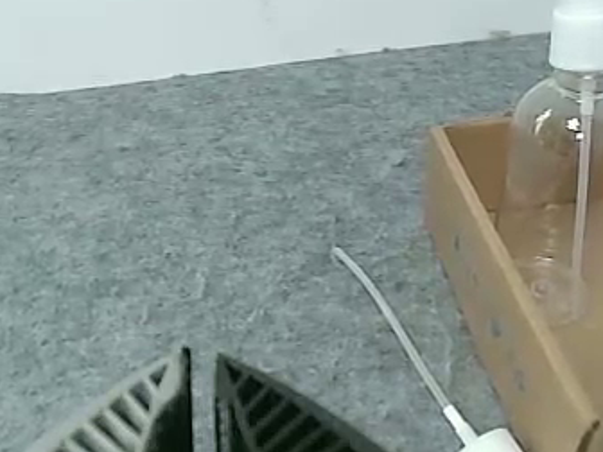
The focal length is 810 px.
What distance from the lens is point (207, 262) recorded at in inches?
14.03

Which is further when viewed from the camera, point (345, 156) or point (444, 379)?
point (345, 156)

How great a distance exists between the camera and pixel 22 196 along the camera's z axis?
41.2 centimetres

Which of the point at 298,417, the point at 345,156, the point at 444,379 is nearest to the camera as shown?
the point at 298,417

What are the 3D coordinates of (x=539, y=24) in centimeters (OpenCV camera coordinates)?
(16.5, -14.0, 57.0)

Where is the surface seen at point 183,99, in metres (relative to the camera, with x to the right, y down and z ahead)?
(-0.072, -0.077, 0.492)

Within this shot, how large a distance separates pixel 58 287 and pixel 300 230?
4.36 inches

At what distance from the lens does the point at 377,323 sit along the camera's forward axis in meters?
0.320

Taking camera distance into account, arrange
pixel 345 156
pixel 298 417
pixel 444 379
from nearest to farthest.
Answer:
pixel 298 417
pixel 444 379
pixel 345 156

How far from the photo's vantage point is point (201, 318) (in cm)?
32.6

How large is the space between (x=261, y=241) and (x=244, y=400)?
0.246m

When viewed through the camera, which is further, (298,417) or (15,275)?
(15,275)

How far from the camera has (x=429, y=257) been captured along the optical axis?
35.2cm

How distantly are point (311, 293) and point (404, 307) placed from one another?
0.039 meters

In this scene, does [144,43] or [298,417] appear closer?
[298,417]

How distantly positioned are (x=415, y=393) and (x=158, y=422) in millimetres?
197

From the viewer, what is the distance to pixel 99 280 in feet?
1.151

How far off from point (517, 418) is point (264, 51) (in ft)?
1.163

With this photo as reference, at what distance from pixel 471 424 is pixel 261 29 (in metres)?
0.345

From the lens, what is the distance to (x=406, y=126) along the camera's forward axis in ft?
1.466

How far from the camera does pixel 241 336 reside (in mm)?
317

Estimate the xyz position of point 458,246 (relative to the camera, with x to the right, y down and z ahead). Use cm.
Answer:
(6.2, 0.8, 32.1)

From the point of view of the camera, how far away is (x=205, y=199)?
0.399 meters
